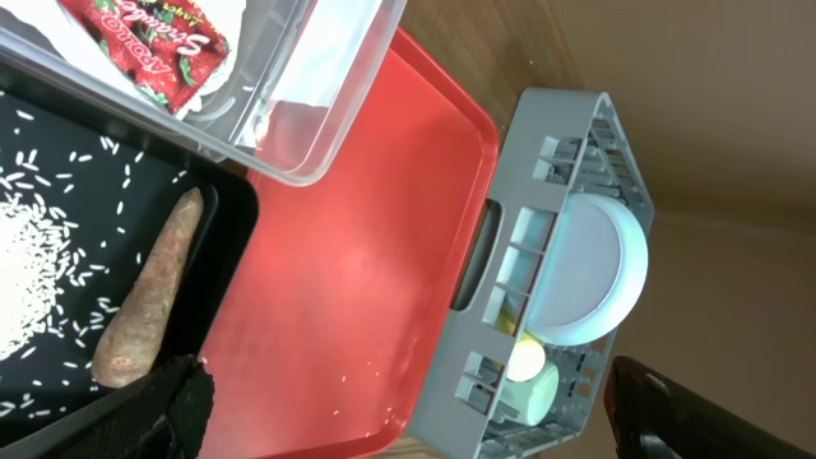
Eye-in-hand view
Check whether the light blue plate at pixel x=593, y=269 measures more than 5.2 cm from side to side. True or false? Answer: true
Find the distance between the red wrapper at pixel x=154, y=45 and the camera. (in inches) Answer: 8.5 in
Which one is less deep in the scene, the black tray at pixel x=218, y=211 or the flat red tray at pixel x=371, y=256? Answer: the black tray
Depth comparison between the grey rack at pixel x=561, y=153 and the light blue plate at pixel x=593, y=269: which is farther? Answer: the grey rack
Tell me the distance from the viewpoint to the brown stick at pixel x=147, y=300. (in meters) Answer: 0.245 m
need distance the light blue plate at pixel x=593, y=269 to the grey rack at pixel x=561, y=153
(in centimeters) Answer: 15.1 cm
